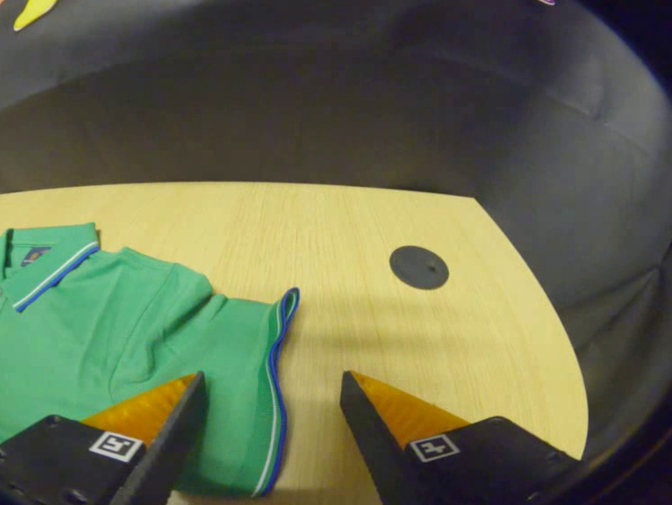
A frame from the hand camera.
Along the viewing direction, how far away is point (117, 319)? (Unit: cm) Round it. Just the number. 15
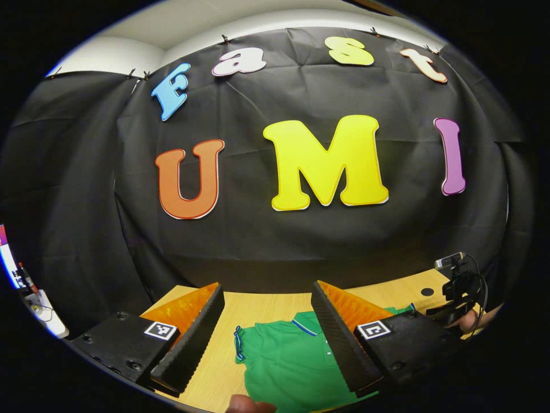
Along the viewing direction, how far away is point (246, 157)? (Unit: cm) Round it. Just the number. 57
